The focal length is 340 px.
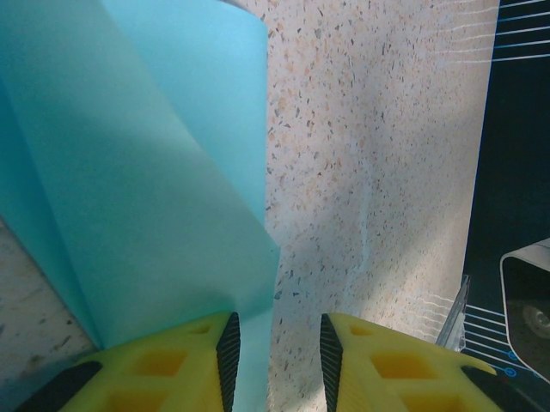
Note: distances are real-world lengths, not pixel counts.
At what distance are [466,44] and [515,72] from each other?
10.18 inches

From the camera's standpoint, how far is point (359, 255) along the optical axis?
0.180 metres

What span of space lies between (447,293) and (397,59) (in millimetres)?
374

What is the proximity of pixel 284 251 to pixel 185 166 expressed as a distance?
0.183 feet

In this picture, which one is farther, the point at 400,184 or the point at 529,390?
the point at 529,390

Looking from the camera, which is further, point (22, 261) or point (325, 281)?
point (325, 281)

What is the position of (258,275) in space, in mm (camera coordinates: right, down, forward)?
(-5, 23, 109)

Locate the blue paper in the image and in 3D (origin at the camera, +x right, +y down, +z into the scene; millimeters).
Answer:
(146, 172), at (-28, -7, 72)

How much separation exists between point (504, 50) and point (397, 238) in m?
0.454

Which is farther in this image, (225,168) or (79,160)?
(225,168)

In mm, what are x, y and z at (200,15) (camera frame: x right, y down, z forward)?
(-17, -44, 77)

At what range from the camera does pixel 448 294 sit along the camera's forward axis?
453 mm

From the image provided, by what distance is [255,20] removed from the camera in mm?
92

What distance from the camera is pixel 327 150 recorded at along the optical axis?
136 millimetres

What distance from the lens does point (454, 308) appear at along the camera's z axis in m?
0.523

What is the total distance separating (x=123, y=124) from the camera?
66 mm

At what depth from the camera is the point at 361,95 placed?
0.153m

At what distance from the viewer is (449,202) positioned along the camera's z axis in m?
0.365
